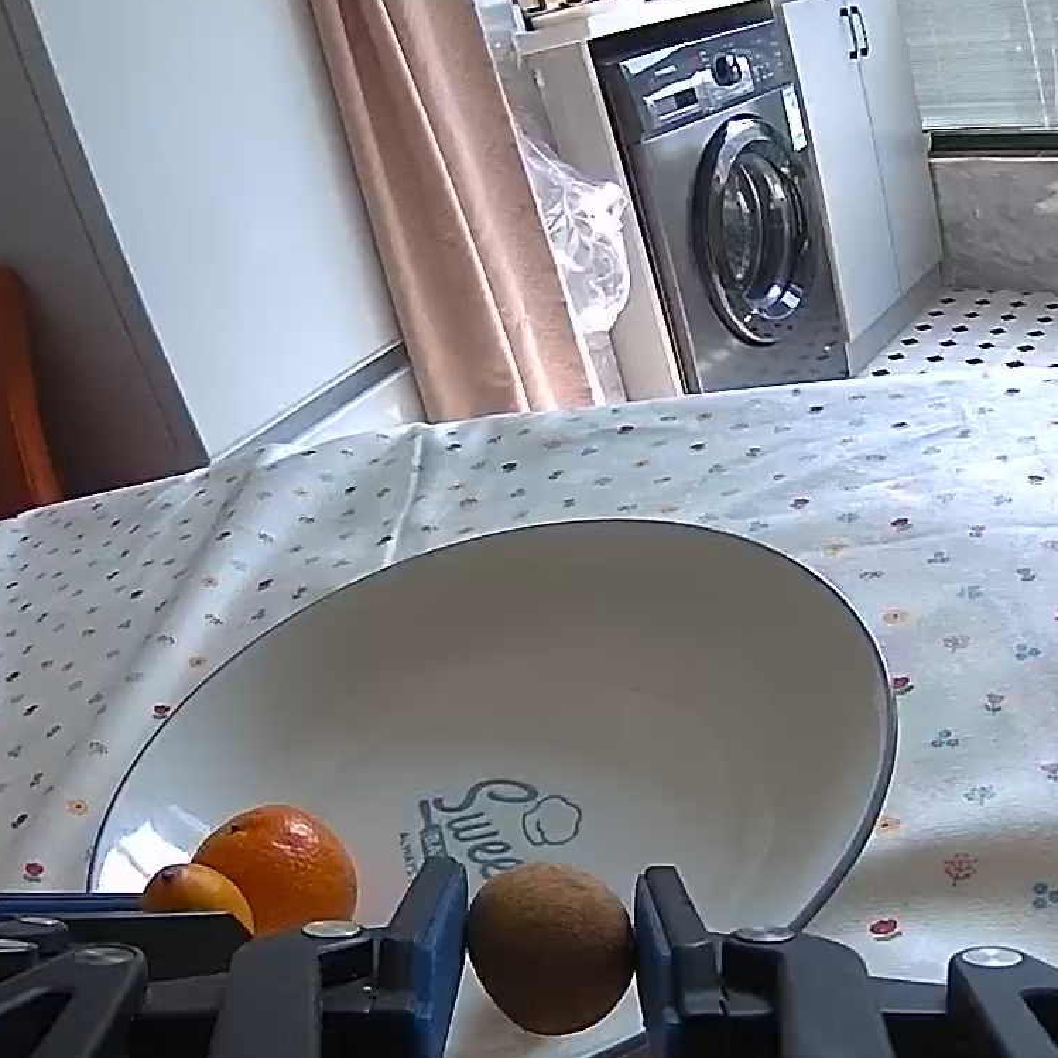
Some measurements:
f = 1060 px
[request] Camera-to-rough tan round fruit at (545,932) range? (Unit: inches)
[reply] 4.8
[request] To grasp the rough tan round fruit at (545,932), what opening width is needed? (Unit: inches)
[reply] 0.8
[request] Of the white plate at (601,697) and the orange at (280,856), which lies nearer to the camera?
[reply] orange
